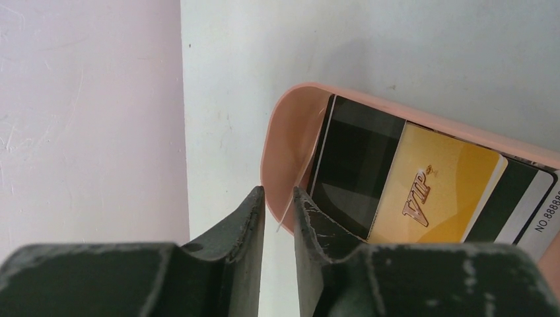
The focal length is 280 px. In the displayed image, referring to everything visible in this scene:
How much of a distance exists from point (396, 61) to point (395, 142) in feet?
0.19

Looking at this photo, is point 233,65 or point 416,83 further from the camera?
point 233,65

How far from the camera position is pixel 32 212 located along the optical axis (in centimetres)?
36.4

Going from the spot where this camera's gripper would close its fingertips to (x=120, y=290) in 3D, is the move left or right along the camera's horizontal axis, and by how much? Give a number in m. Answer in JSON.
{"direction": "left", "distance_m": 0.016}

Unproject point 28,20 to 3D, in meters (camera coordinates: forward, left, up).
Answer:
(0.345, 0.310, 0.170)

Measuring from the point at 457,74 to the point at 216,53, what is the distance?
0.27m

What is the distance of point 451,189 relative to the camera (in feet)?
0.45

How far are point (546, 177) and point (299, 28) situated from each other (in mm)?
192

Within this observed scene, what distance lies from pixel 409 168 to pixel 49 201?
44.2 centimetres

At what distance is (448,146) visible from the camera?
136mm

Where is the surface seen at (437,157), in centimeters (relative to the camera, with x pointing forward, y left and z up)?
(13.9, -7.7, 0.1)

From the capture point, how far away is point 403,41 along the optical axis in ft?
0.56

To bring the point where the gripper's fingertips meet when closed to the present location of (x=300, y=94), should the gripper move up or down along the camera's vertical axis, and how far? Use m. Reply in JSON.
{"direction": "up", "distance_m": 0.059}

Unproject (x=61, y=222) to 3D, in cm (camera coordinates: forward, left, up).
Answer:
(38.5, 30.1, -8.7)

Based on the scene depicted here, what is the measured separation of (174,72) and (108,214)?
243mm

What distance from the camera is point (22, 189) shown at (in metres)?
0.35

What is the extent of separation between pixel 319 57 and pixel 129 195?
36.9cm

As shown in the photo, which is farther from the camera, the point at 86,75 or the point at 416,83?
the point at 86,75

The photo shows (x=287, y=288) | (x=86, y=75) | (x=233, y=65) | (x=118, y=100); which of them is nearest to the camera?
(x=287, y=288)

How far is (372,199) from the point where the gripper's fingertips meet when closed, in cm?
5.8

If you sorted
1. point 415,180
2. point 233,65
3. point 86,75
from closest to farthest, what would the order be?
point 415,180 → point 233,65 → point 86,75

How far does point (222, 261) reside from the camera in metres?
0.05

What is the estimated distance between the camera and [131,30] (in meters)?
0.42

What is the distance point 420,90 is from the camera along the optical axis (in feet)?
0.54

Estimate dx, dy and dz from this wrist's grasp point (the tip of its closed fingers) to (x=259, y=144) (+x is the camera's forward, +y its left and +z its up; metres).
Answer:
(0.139, 0.020, 0.033)

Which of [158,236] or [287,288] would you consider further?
[158,236]

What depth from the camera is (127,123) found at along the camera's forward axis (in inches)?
16.77
